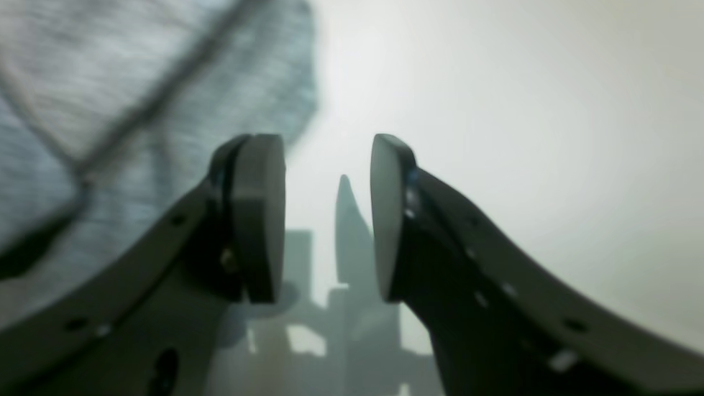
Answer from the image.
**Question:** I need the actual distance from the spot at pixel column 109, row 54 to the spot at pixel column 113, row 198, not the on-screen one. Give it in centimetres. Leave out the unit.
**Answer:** 5.5

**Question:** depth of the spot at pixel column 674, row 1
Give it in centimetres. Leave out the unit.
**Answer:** 17.0

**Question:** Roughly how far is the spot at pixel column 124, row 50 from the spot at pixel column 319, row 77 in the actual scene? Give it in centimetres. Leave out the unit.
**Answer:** 6.9

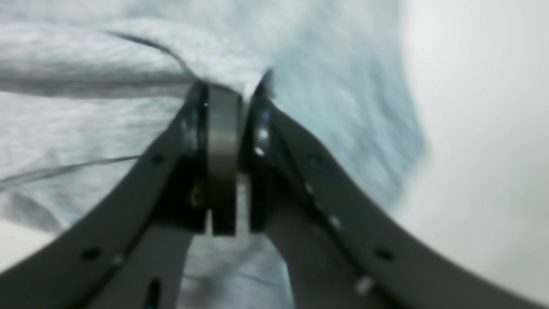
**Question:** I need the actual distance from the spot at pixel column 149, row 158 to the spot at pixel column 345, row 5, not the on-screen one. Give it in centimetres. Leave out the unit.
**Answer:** 12.5

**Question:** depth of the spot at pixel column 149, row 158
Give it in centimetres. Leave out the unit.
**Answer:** 8.4

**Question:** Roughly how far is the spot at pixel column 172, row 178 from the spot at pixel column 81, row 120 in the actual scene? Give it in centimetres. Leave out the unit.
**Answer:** 7.8

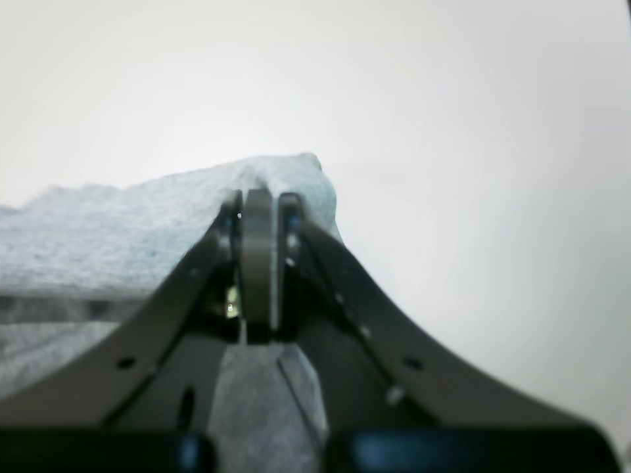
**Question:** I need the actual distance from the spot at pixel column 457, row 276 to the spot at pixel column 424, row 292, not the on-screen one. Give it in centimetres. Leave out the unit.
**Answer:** 2.7

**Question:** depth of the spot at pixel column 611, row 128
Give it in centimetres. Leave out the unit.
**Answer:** 30.5

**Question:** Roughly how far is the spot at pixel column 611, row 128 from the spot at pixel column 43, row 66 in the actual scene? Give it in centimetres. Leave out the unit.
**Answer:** 42.2

